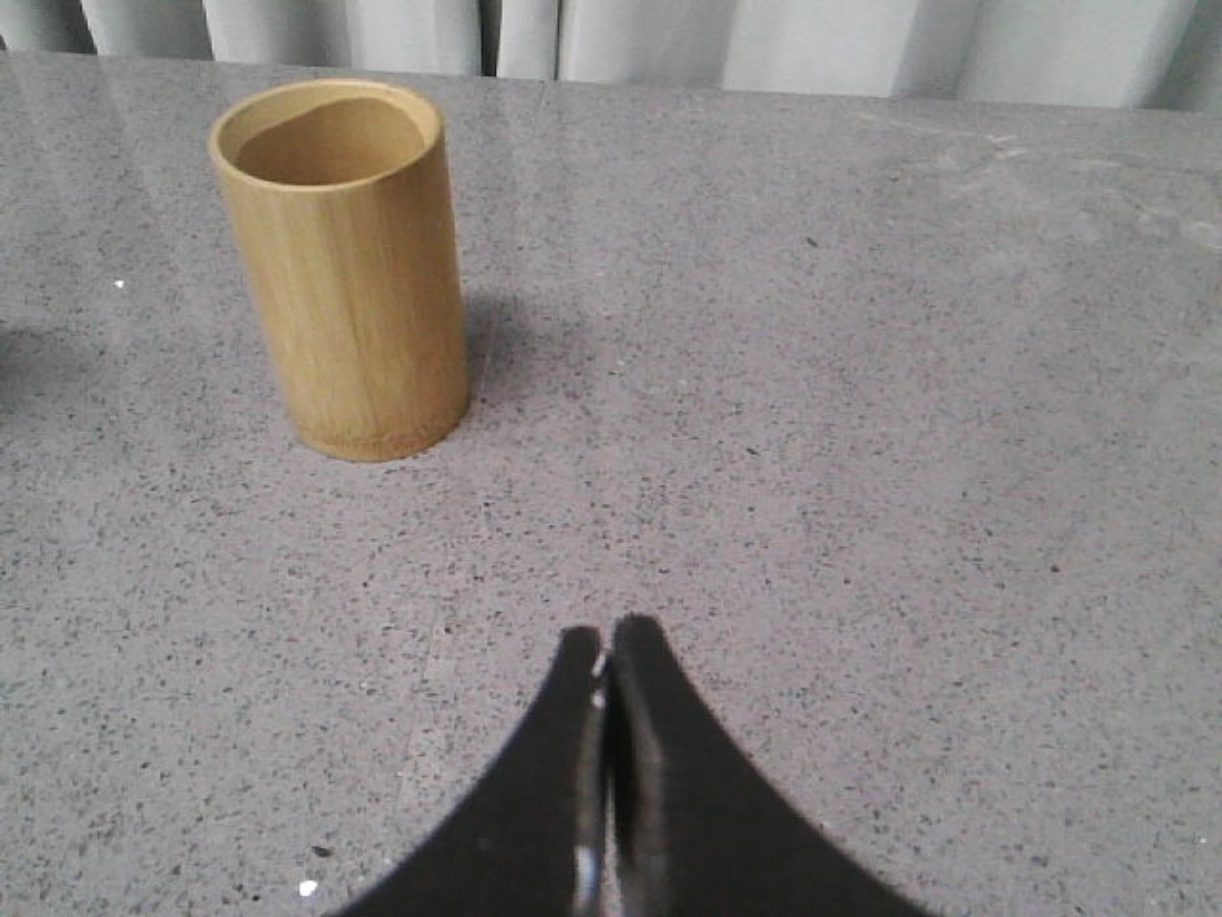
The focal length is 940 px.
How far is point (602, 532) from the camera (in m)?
0.373
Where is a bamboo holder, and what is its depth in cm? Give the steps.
Location: (388, 396)
Edges: (319, 80), (363, 459)
Apparent size = sqrt((363 - 319)**2 + (459 - 80)**2) = 382 px
Physical size ~ 14.8 cm
Distance = focal length * physical size / apparent size = 940 * 14.8 / 382 = 36.4 cm
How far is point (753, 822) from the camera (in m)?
0.072
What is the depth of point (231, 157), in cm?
33.4
